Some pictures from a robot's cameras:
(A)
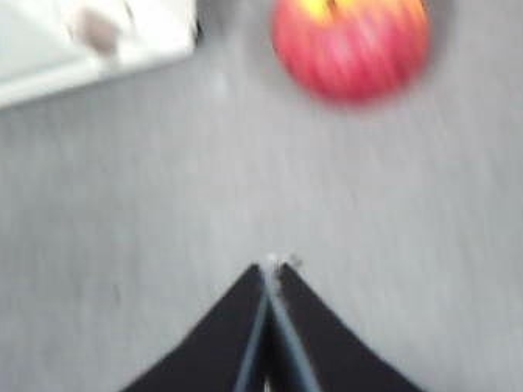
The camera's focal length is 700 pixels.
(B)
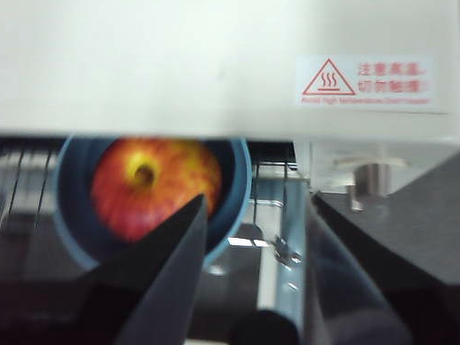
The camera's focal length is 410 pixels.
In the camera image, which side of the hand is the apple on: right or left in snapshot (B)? Left
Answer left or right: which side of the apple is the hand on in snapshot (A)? Left
